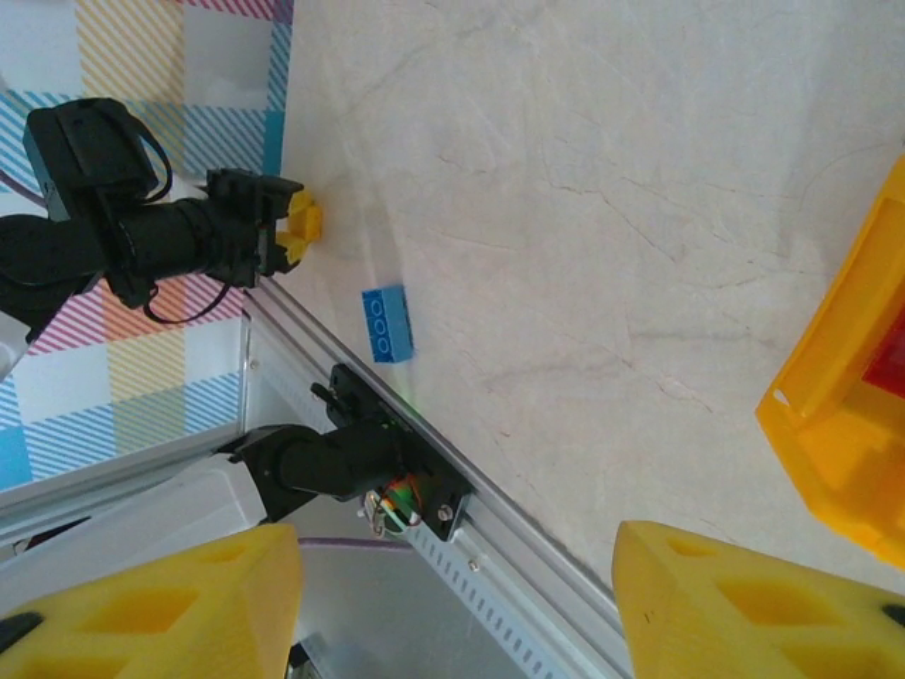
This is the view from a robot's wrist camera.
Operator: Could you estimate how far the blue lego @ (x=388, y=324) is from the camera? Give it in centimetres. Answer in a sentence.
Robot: The range from the camera to the blue lego @ (x=388, y=324) is 45.9 centimetres.
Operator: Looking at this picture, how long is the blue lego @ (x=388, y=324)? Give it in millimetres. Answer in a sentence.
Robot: End to end, the blue lego @ (x=388, y=324) spans about 63 millimetres.
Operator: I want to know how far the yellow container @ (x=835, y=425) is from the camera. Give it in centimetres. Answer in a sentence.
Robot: Relative to the camera, the yellow container @ (x=835, y=425) sits at a depth of 23.7 centimetres.
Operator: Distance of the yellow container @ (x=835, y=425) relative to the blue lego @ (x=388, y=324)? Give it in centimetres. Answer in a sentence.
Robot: The estimated distance from the yellow container @ (x=835, y=425) to the blue lego @ (x=388, y=324) is 31.3 centimetres.
